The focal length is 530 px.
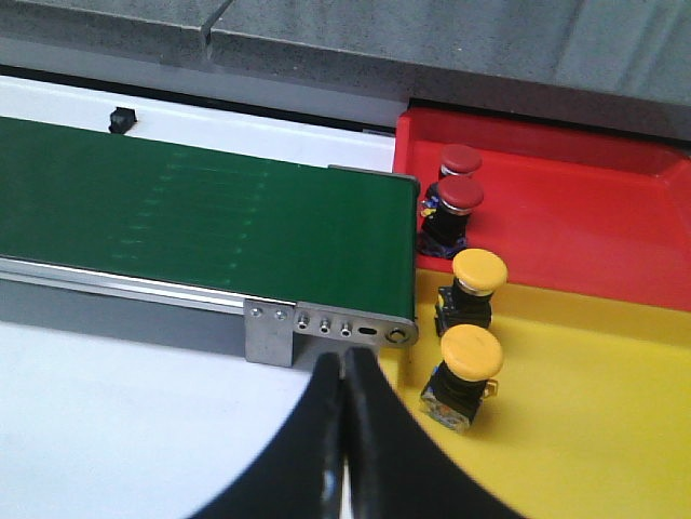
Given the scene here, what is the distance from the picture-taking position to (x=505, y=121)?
0.59 m

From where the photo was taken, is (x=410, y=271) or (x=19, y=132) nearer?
(x=410, y=271)

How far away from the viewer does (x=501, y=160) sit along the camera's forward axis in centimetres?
60.2

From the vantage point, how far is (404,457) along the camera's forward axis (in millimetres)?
73

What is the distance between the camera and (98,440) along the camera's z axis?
0.34 metres

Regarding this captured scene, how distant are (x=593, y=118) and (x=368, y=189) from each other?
0.947ft

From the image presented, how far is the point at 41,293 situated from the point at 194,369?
0.465 ft

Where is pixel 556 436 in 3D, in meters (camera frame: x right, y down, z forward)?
(0.146, 0.128, 0.364)

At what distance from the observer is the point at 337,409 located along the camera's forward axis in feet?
0.29

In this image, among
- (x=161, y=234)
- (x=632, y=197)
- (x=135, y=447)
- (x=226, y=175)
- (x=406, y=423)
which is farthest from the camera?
(x=632, y=197)

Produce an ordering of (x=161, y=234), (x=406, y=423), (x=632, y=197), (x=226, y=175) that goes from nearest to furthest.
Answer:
(x=406, y=423), (x=161, y=234), (x=226, y=175), (x=632, y=197)

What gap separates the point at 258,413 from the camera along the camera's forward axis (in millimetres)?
359

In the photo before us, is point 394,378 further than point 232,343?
No

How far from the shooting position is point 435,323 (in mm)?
422

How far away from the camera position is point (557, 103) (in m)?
0.56

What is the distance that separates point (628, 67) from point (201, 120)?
47.9 cm

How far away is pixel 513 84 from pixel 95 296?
1.443ft

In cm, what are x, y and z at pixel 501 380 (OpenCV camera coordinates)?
(11.7, 9.8, 39.3)

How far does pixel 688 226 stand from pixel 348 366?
56.2 cm

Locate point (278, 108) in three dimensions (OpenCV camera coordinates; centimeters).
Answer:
(-7.5, -16.1, 62.2)

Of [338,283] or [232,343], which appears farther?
[232,343]

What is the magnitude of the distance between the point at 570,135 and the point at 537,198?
0.286 feet

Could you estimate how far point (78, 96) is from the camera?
61.7cm
